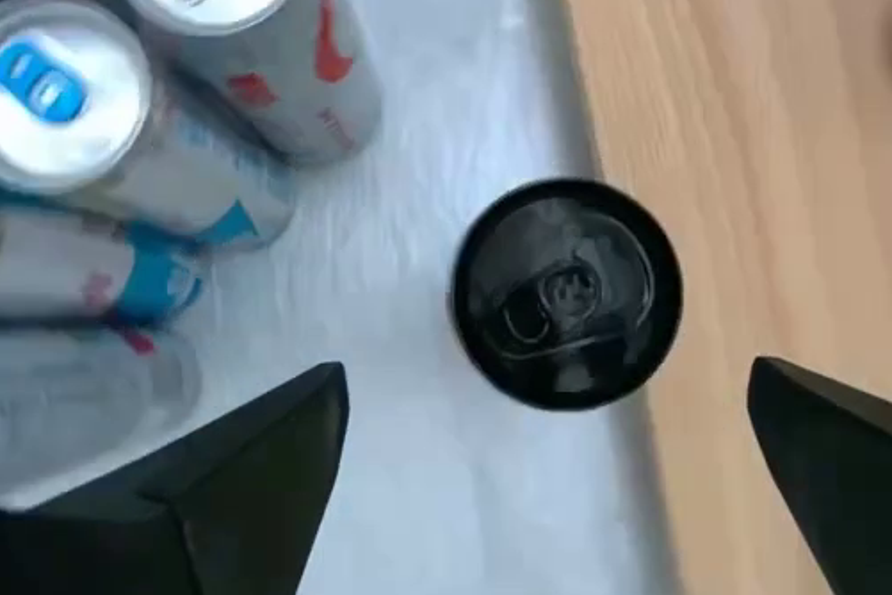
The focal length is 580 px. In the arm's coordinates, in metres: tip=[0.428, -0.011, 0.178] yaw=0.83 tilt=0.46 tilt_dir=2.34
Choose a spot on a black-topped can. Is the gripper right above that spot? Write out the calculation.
Black-topped can: at (567, 298)
Spot straight below the gripper: (536, 390)
Gap right in the picture ≈ 0.007 m
Gap up in the picture ≈ 0.022 m
Picture right, in the arm's axes = (cos(yaw), sin(yaw)) = (cos(0.83), sin(0.83)) = (0.675, 0.738)
Picture up, in the arm's axes = (-sin(yaw), cos(yaw)) = (-0.738, 0.675)
Move = gap right · picture right + gap up · picture up = 0.007 · (0.675, 0.738) + 0.022 · (-0.738, 0.675) = (-0.012, 0.020) m
Goal = tip + move = (0.428, -0.011) + (-0.012, 0.020) = (0.416, 0.009) m
Distance to move = √((-0.012)² + 0.020²) = 0.023 m
Lined up (within 0.02 m)? 0.023 ≥ 0.02, so no
